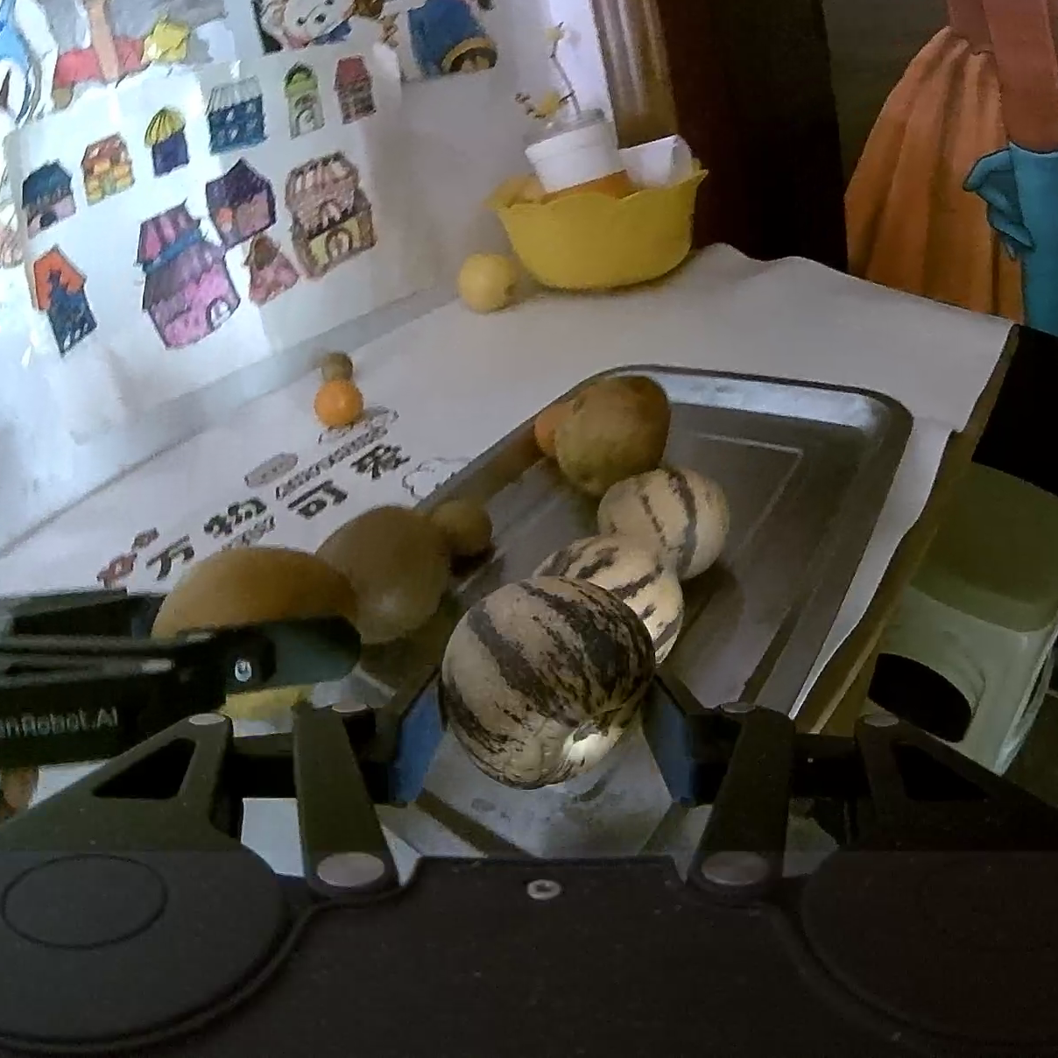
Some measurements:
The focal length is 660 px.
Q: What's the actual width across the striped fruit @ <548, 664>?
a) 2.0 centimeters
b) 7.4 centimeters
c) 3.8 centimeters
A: c)
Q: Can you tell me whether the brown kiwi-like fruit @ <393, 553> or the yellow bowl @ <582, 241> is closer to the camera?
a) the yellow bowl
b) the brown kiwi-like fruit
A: b)
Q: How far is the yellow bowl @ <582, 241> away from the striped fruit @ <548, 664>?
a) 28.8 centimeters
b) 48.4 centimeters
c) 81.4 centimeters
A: b)
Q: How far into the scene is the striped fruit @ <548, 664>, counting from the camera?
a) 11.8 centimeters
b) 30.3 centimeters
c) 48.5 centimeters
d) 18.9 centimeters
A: a)
